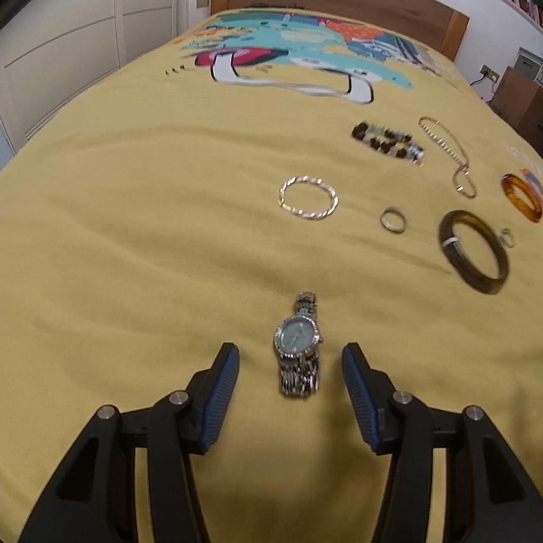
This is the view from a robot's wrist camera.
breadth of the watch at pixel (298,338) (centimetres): 2.4
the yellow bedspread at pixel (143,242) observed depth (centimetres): 14.0
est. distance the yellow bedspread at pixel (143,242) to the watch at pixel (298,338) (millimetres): 110
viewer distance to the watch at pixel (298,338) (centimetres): 12.5
